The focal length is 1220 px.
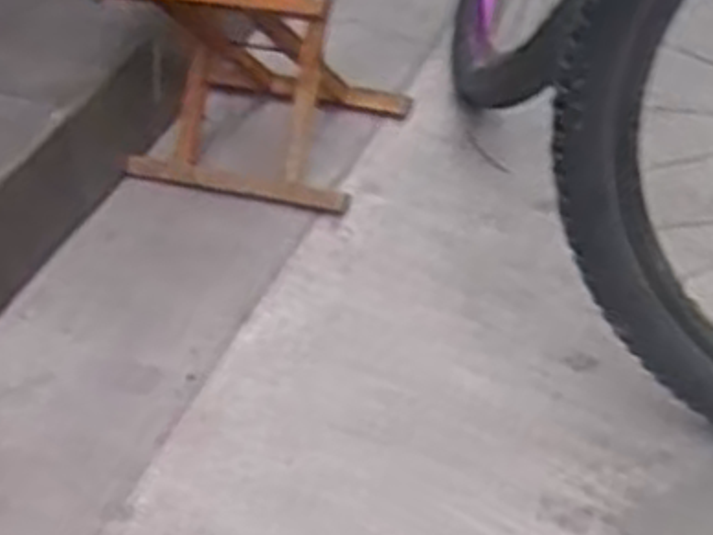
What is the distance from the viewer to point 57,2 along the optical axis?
171.5 centimetres

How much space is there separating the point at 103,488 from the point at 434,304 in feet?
1.377

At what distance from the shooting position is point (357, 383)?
1.280m

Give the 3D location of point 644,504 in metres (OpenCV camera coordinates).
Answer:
(0.274, 0.227, 1.156)

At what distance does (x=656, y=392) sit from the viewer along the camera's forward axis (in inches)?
48.75

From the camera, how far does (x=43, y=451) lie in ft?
3.991

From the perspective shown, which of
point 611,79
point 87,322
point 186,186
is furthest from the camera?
point 186,186

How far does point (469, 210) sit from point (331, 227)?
17.3 cm

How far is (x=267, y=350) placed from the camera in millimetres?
1323

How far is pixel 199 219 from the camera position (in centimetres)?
147.3

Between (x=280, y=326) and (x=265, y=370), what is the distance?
76mm

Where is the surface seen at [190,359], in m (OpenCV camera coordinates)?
(-0.180, 0.100, 1.311)

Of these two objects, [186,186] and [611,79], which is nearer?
[611,79]

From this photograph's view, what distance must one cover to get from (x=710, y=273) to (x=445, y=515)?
336 millimetres

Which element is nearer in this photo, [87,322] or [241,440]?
[241,440]

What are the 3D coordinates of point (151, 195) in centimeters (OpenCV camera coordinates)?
(-25.2, -8.7, 149.9)

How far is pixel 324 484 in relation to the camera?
1.174m

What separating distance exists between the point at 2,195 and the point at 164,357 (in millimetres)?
250

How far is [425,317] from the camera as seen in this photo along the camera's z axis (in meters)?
1.353

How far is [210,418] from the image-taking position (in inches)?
48.83

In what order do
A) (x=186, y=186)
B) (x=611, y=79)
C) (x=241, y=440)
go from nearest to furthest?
(x=611, y=79) < (x=241, y=440) < (x=186, y=186)

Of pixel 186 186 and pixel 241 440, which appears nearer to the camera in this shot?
pixel 241 440

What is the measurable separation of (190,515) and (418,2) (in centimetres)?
93.6
